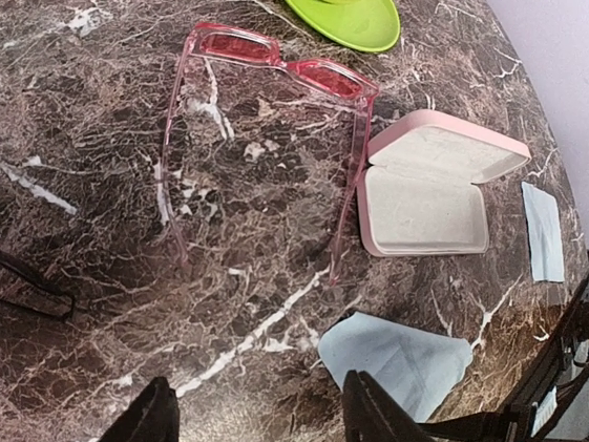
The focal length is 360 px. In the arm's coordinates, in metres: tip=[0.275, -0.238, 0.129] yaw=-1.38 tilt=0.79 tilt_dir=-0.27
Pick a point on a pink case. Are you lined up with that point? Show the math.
Pink case: at (420, 196)
Spot straight below the gripper: (180, 344)
Offset right in the picture ≈ 0.206 m
Offset up in the picture ≈ 0.108 m
Picture right, in the arm's axes = (cos(yaw), sin(yaw)) = (cos(-1.38), sin(-1.38)) = (0.190, -0.982)
Picture up, in the arm's axes = (-sin(yaw), cos(yaw)) = (0.982, 0.190)
Move = offset right × picture right + offset up × picture up = 0.206 × (0.190, -0.982) + 0.108 × (0.982, 0.190) = (0.145, -0.182) m
Goal = tip + move = (0.275, -0.238) + (0.145, -0.182) = (0.420, -0.420) m
Length of the move = √(0.145² + (-0.182)²) = 0.233 m
Lined up (within 0.02 m)? 0.233 ≥ 0.02, so no
